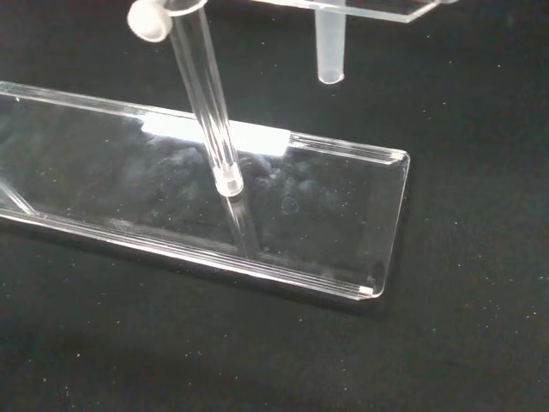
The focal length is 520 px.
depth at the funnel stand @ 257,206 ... 30.2 cm
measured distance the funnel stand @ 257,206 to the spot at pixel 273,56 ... 12.5 cm
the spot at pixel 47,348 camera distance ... 27.2 cm
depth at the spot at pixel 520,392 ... 24.2 cm
